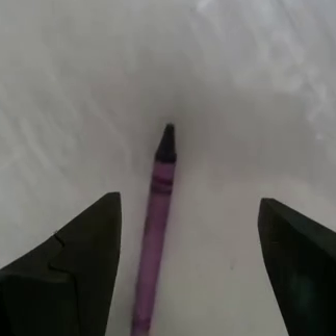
What advance is still needed to bring the fingertips level with the single magenta crayon at [155, 216] in cm?
1.5
How much up-down offset separates the single magenta crayon at [155, 216] from the TCP's approach line in the tool frame in cm?
down: 1.1
For alignment with the single magenta crayon at [155, 216], is a left correction of the hand required?
yes
